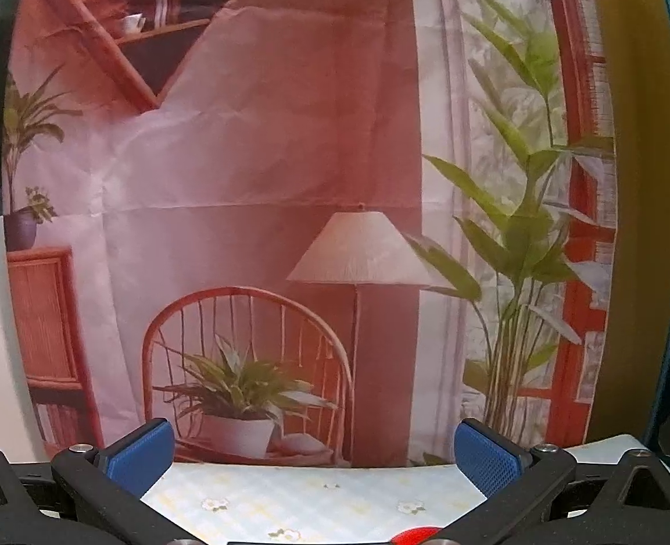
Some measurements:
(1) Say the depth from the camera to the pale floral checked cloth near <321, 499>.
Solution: About 63 centimeters from the camera.
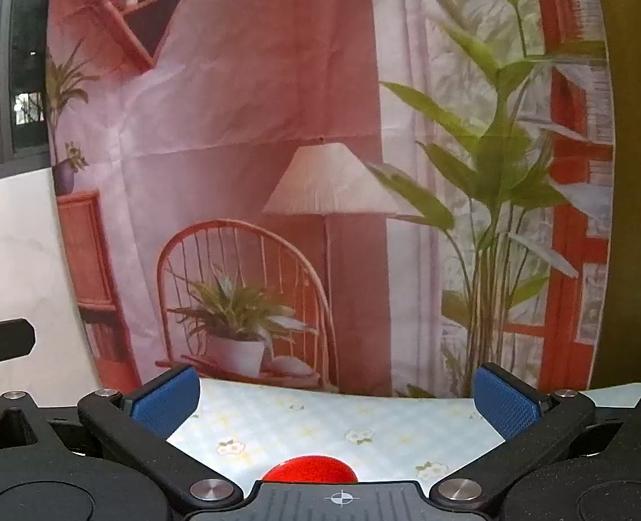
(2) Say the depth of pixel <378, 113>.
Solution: About 67 centimeters from the camera.
